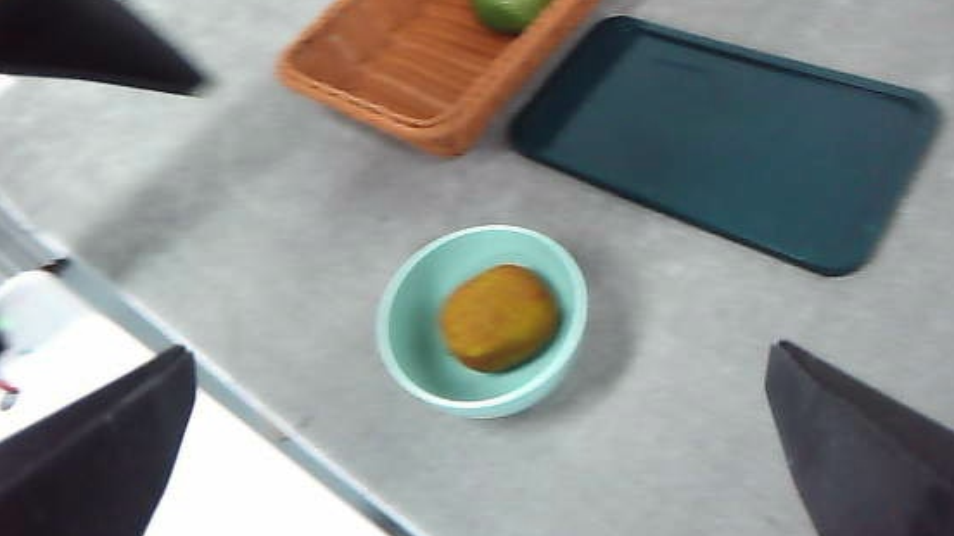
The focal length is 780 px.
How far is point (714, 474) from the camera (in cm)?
41.7
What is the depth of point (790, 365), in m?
0.113
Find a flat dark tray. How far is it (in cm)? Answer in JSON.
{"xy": [726, 137], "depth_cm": 55.5}
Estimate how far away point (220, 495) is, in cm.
47.4
